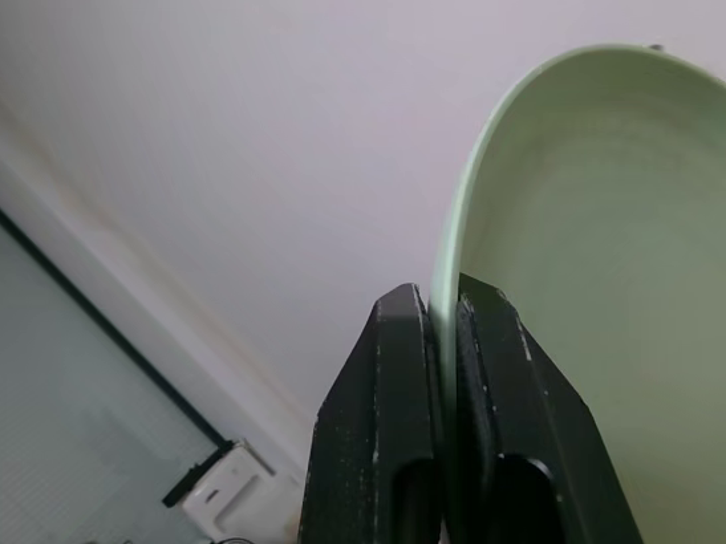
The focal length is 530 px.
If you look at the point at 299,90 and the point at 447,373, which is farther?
the point at 299,90

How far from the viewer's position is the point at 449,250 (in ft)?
0.28

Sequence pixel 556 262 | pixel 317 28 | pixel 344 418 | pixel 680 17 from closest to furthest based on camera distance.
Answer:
pixel 344 418
pixel 556 262
pixel 680 17
pixel 317 28

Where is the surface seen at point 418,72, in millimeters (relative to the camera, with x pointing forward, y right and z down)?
(765, 82, -294)

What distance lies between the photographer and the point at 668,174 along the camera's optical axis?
0.16 metres

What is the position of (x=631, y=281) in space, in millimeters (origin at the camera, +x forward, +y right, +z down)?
(143, 75, 3)

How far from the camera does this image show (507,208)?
0.411 ft

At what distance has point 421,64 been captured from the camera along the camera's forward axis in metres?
0.76

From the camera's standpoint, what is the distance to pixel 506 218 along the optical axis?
0.12 metres

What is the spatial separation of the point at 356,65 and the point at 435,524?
2.695ft

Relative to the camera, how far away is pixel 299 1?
0.80 metres

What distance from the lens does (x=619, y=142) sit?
0.15 metres

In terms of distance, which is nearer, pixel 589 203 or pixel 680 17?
pixel 589 203

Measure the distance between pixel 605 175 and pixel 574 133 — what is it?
1.8cm

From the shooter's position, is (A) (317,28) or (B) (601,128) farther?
(A) (317,28)

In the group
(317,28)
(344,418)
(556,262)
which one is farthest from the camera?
(317,28)

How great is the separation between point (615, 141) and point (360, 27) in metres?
0.71

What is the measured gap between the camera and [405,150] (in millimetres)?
834

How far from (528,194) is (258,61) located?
0.87 meters

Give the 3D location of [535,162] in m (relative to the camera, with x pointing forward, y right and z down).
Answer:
(0.130, 0.044, -0.028)

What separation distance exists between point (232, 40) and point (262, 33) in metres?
0.07

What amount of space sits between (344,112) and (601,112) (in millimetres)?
755

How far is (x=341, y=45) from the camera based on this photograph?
80.3 cm
